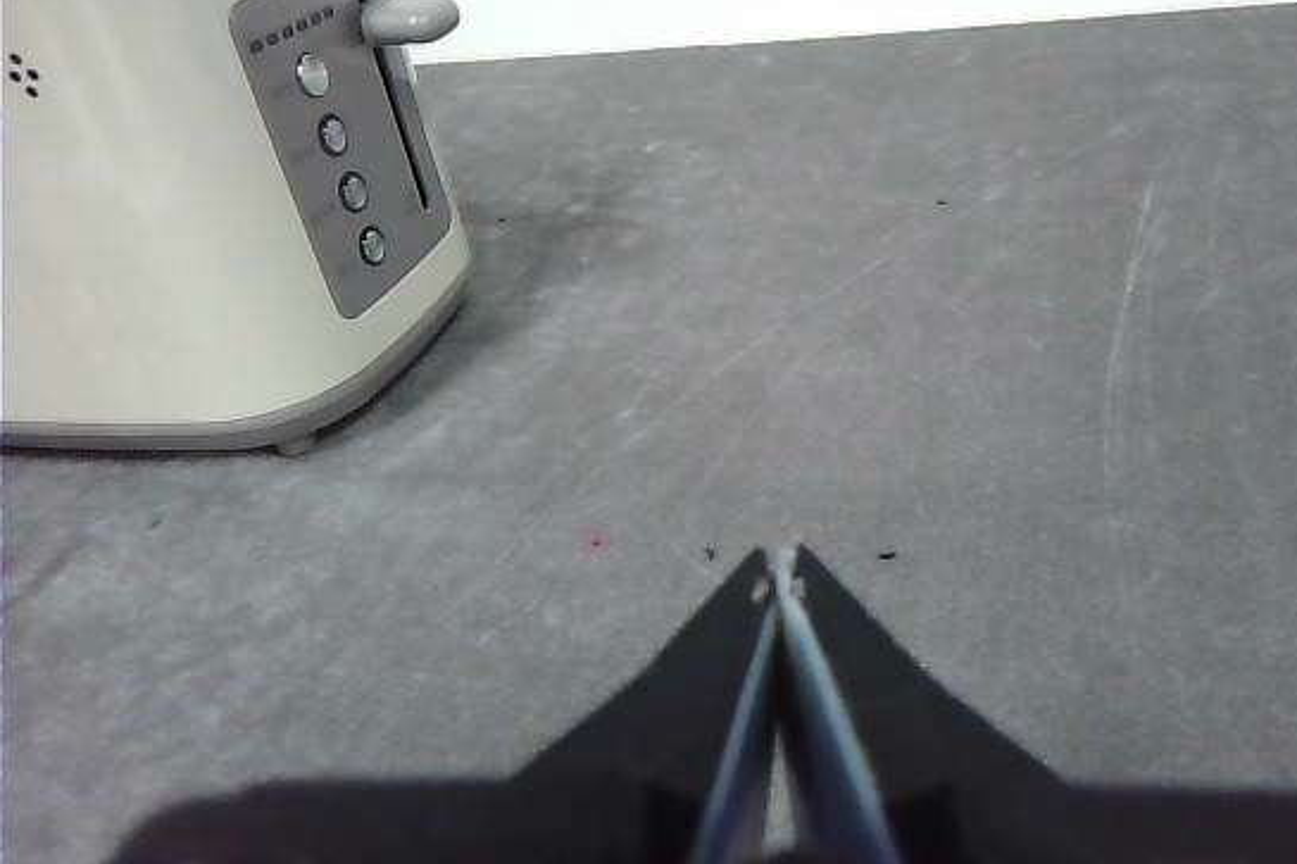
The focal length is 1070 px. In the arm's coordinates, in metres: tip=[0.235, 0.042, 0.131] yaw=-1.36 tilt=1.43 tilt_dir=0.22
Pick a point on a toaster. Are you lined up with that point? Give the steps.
Toaster: at (203, 158)
Where the gripper would land if lowered vertically: below the picture
Error right in the picture ≈ -0.175 m
Error up in the picture ≈ 0.223 m
Picture right, in the arm's axes = (cos(yaw), sin(yaw)) = (cos(-1.36), sin(-1.36)) = (0.209, -0.978)
Picture up, in the arm's axes = (-sin(yaw), cos(yaw)) = (0.978, 0.209)
Move = error right × picture right + error up × picture up = -0.175 × (0.209, -0.978) + 0.223 × (0.978, 0.209) = (0.182, 0.218) m
Goal = tip + move = (0.235, 0.042) + (0.182, 0.218) = (0.417, 0.260) m
Length of the move = √(0.182² + 0.218²) = 0.284 m
Lined up (within 0.02 m)? 0.284 ≥ 0.02, so no
